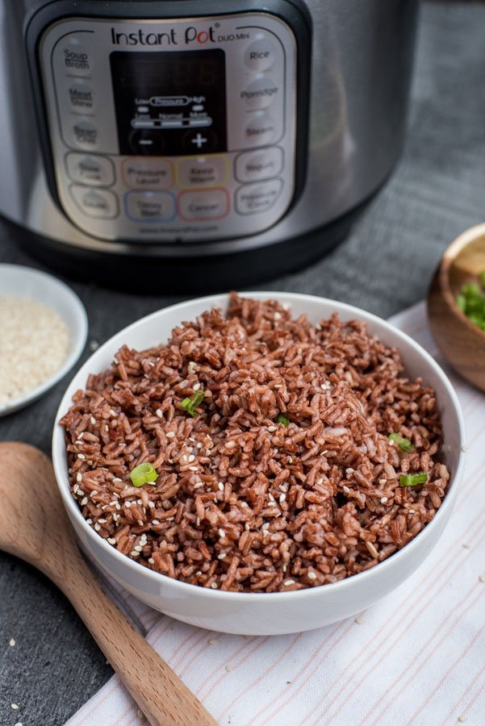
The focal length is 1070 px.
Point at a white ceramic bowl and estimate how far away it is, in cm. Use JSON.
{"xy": [288, 602], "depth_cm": 42.5}
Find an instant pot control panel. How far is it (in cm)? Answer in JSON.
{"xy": [170, 124], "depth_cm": 53.4}
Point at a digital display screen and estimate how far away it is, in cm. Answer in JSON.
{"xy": [169, 102], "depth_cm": 52.7}
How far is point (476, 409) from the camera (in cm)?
56.8
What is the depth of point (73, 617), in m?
0.491
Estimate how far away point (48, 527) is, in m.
0.506
